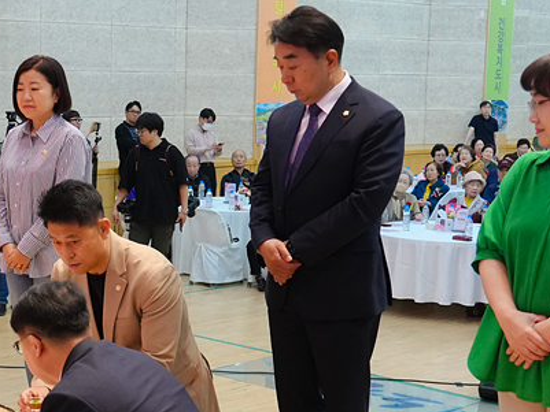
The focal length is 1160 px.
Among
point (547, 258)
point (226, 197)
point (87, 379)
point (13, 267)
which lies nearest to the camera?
point (87, 379)

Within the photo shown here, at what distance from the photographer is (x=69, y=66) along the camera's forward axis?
11.7 meters

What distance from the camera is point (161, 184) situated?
8.38 m

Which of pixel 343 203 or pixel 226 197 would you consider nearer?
pixel 343 203

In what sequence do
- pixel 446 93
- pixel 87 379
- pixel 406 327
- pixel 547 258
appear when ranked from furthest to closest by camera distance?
pixel 446 93 → pixel 406 327 → pixel 547 258 → pixel 87 379

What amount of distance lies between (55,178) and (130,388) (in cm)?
225

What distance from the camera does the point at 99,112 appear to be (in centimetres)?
1204

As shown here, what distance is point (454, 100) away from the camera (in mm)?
16900

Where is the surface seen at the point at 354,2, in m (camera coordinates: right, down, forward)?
(0.98, -2.59, 15.22)

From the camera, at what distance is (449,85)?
16791mm

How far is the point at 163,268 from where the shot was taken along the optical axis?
120 inches

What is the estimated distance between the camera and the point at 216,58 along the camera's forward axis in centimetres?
1304

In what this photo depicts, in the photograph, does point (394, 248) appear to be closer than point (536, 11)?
Yes

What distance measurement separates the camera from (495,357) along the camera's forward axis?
2818mm

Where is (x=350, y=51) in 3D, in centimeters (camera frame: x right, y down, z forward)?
(94, -197, 1522)

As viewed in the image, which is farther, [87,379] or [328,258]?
[328,258]

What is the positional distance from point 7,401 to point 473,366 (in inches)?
124

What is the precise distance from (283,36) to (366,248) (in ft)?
2.11

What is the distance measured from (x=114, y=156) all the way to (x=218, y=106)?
1.54 metres

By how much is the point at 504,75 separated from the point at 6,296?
11271 mm

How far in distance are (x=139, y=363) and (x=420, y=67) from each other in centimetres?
1454

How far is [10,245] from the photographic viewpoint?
4250mm

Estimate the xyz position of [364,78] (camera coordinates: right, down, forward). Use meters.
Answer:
(1.12, -1.63, 15.38)
